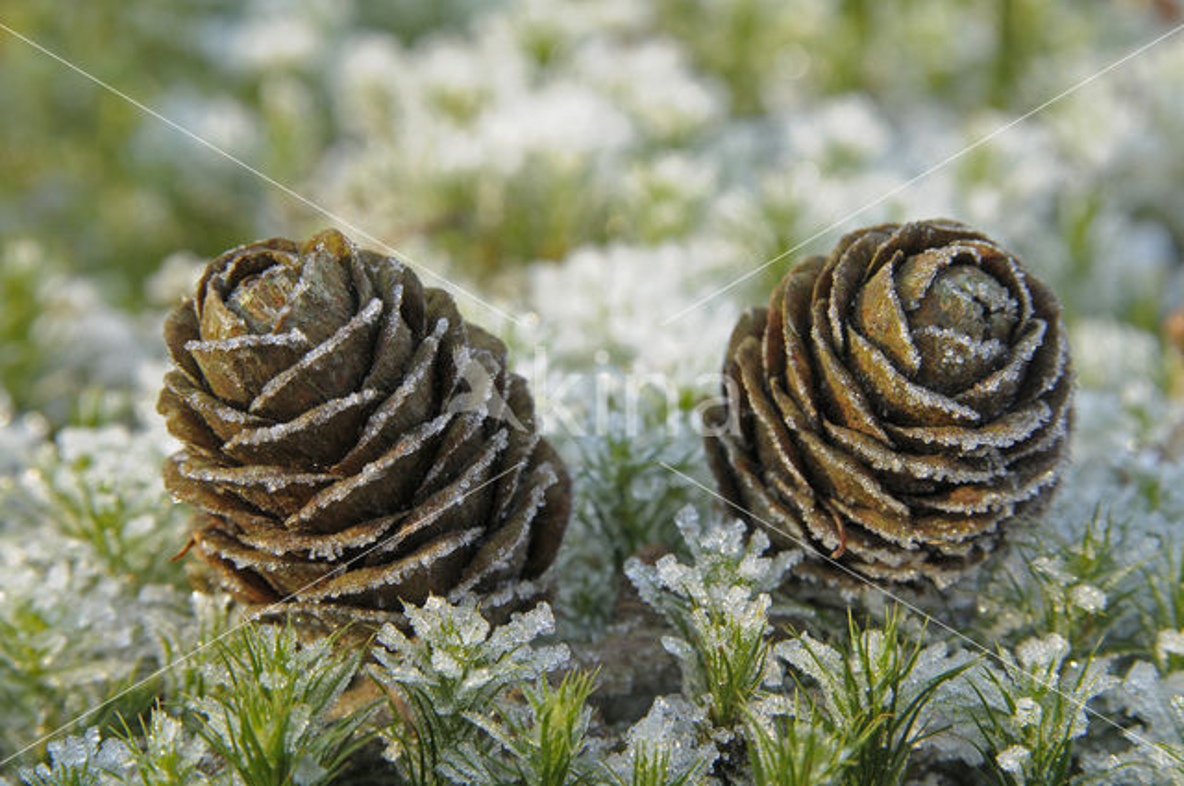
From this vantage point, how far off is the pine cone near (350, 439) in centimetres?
9 centimetres
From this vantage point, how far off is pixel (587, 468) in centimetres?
11 centimetres
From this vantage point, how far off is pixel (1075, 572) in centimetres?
10 centimetres
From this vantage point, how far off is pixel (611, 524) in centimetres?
11 centimetres
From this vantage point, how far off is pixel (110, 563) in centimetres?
11 centimetres
